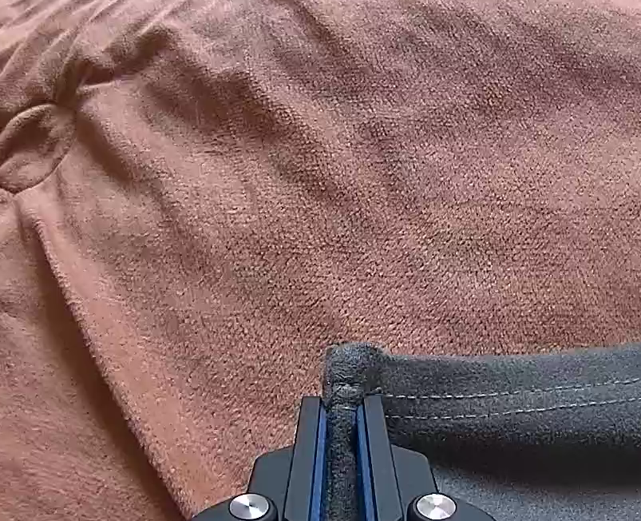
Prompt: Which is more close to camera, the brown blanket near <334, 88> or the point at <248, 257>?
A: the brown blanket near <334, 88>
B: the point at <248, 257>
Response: B: the point at <248, 257>

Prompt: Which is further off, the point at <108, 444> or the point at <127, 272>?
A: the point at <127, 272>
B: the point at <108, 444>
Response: A: the point at <127, 272>

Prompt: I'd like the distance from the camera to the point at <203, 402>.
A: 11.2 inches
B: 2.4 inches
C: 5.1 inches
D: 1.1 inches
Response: C: 5.1 inches

